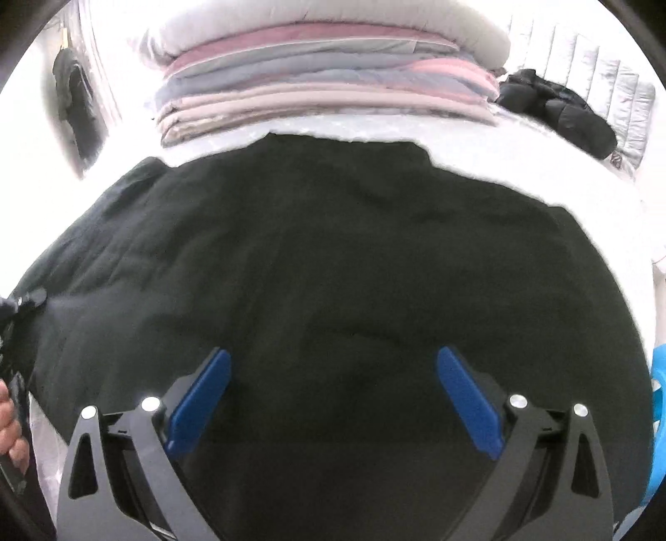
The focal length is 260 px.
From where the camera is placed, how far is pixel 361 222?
18.3 cm

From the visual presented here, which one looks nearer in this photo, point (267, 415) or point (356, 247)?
point (267, 415)

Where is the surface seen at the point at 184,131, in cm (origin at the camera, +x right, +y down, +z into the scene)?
(-37.3, -37.3, 47.3)

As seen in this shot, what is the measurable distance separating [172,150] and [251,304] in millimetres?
543

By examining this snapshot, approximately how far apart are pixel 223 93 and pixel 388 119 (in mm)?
395

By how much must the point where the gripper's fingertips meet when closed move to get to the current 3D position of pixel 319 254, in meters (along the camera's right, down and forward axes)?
(-0.011, -0.054, 0.034)

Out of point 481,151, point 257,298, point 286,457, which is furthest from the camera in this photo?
point 481,151

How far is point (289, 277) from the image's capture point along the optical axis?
152 mm

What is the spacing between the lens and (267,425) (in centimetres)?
10.3

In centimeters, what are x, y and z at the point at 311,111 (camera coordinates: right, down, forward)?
(-5.5, -38.5, 48.5)

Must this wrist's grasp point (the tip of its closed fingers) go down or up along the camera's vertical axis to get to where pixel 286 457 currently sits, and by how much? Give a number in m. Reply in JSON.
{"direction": "down", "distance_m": 0.042}

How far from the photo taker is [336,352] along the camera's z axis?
4.94 inches

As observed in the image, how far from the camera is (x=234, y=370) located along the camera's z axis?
0.118m

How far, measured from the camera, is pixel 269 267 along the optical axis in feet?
0.508

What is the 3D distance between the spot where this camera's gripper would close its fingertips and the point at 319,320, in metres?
0.020

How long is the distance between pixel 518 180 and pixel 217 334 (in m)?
0.458

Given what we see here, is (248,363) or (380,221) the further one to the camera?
(380,221)

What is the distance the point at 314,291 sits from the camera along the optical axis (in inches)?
5.75

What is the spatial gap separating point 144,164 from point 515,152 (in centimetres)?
66.4

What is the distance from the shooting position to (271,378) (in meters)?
0.116

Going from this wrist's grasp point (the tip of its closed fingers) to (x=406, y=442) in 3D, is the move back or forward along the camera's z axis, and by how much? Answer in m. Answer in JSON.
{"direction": "back", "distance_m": 0.031}

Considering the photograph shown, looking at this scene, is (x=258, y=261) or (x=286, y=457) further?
(x=258, y=261)

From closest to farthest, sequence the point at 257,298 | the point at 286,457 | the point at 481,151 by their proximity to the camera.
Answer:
the point at 286,457 → the point at 257,298 → the point at 481,151

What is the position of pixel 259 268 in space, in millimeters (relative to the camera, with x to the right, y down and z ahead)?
(-47, -9, 154)

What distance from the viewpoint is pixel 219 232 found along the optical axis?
0.172 meters

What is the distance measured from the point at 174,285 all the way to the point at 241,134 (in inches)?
16.69

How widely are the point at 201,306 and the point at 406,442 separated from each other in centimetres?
13.3
